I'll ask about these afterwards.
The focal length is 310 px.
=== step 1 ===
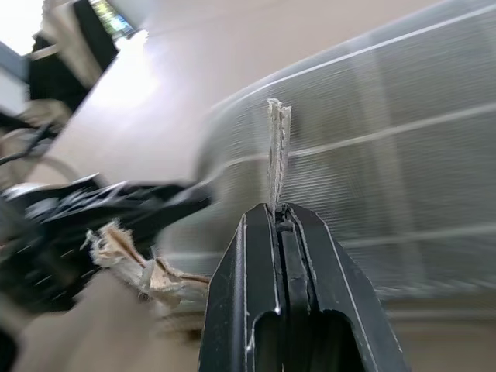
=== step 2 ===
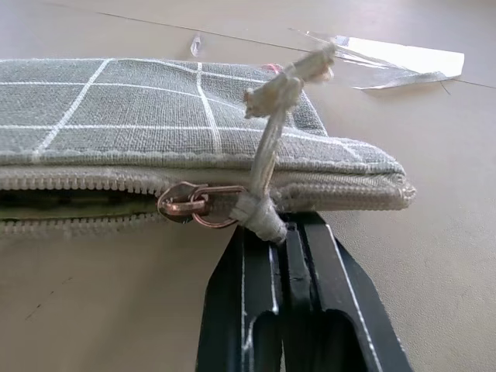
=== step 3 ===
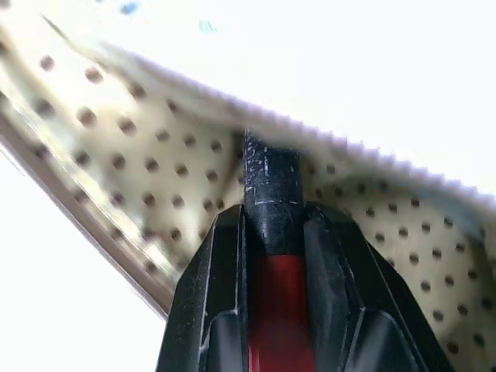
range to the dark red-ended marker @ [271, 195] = 87 millimeters.
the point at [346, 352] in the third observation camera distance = 61 millimeters.
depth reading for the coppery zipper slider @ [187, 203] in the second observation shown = 72 millimeters.
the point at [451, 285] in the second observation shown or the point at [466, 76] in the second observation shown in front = The point at [451, 285] in the second observation shown.
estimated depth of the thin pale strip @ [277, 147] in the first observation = 97 millimeters.
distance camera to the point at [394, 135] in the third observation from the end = 98 millimeters.
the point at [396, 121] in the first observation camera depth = 99 millimeters.
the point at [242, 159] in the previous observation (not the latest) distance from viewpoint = 78 millimeters.
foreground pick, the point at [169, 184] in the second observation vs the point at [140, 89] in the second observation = The point at [169, 184] in the second observation.
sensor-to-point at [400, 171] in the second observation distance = 89 millimeters.
